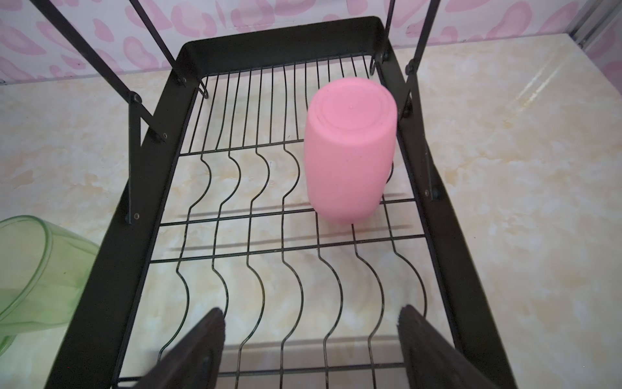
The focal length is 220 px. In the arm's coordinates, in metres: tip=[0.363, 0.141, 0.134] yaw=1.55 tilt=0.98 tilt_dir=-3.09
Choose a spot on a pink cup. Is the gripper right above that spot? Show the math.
Pink cup: at (351, 130)
Spot straight below the gripper: (322, 323)
Offset right in the picture ≈ 0.029 m
Offset up in the picture ≈ 0.098 m
Picture right, in the arm's axes = (cos(yaw), sin(yaw)) = (cos(1.55), sin(1.55)) = (0.021, 1.000)
Picture up, in the arm's axes = (-sin(yaw), cos(yaw)) = (-1.000, 0.021)
Move = offset right · picture right + offset up · picture up = 0.029 · (0.021, 1.000) + 0.098 · (-1.000, 0.021) = (-0.097, 0.031) m
Target = tip + move = (0.363, 0.141) + (-0.097, 0.031) = (0.266, 0.172) m
Length of the move = √((-0.097)² + 0.031²) = 0.102 m
Lined up (within 0.02 m)? 0.102 ≥ 0.02, so no
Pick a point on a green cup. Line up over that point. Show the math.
Green cup: at (52, 254)
Spot straight below the gripper: (322, 323)
Offset right in the picture ≈ -0.201 m
Offset up in the picture ≈ 0.046 m
Picture right, in the arm's axes = (cos(yaw), sin(yaw)) = (cos(1.55), sin(1.55)) = (0.021, 1.000)
Picture up, in the arm's axes = (-sin(yaw), cos(yaw)) = (-1.000, 0.021)
Move = offset right · picture right + offset up · picture up = -0.201 · (0.021, 1.000) + 0.046 · (-1.000, 0.021) = (-0.050, -0.200) m
Target = tip + move = (0.363, 0.141) + (-0.050, -0.200) = (0.313, -0.059) m
Length of the move = √((-0.050)² + (-0.200)²) = 0.206 m
Lined up already (within 0.02 m)? 0.206 ≥ 0.02, so no
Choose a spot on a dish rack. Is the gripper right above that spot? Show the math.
Dish rack: at (301, 300)
Spot straight below the gripper: (322, 323)
Offset right in the picture ≈ -0.018 m
Offset up in the picture ≈ 0.018 m
Picture right, in the arm's axes = (cos(yaw), sin(yaw)) = (cos(1.55), sin(1.55)) = (0.021, 1.000)
Picture up, in the arm's axes = (-sin(yaw), cos(yaw)) = (-1.000, 0.021)
Move = offset right · picture right + offset up · picture up = -0.018 · (0.021, 1.000) + 0.018 · (-1.000, 0.021) = (-0.018, -0.018) m
Target = tip + move = (0.363, 0.141) + (-0.018, -0.018) = (0.345, 0.123) m
Length of the move = √((-0.018)² + (-0.018)²) = 0.025 m
Lined up (within 0.02 m)? 0.025 ≥ 0.02, so no
